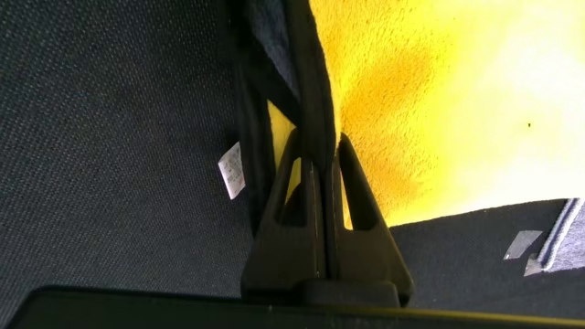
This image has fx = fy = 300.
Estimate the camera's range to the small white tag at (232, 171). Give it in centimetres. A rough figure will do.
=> about 14 cm
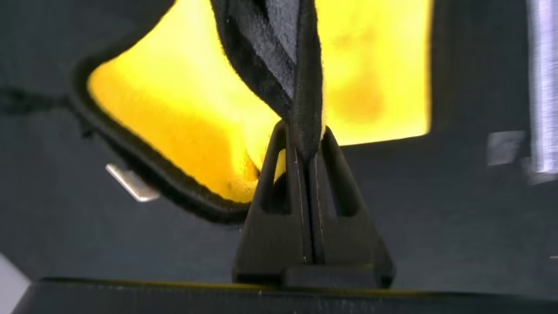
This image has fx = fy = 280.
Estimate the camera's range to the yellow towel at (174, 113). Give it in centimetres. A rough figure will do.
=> about 26 cm
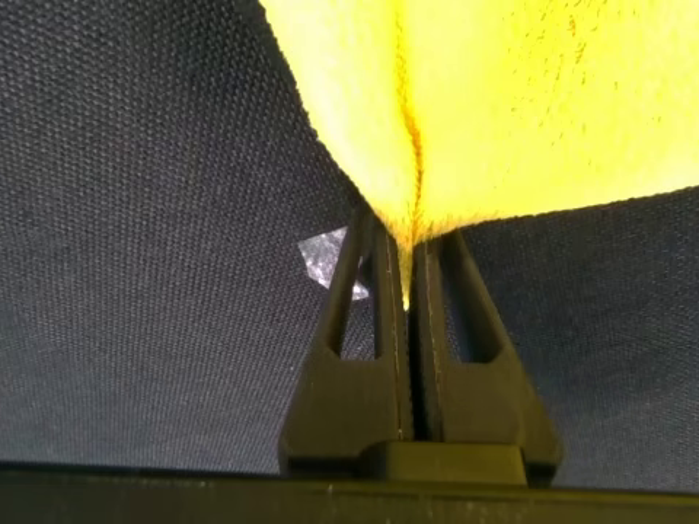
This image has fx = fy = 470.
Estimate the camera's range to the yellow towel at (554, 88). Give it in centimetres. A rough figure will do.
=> about 10 cm
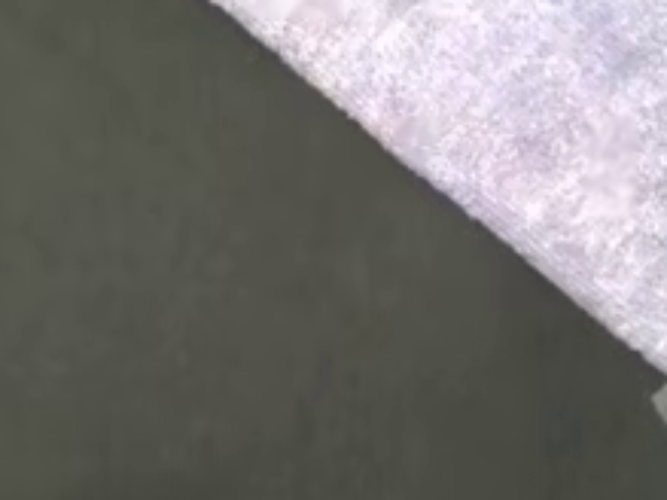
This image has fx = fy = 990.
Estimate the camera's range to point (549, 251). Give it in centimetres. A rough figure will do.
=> about 30 cm
